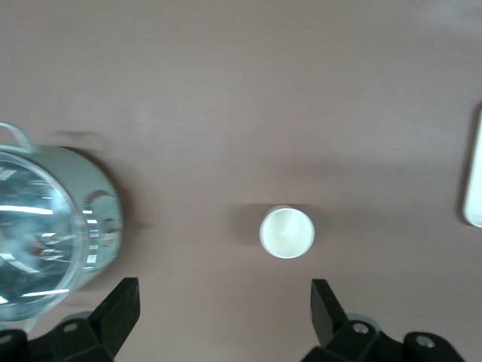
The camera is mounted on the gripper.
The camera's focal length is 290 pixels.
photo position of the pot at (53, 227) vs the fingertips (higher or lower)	higher
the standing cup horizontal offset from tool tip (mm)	right by 77
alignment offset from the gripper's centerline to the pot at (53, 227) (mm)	left by 301; down by 35
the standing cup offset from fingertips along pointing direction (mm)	289
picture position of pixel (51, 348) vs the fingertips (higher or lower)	lower
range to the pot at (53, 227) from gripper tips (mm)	430
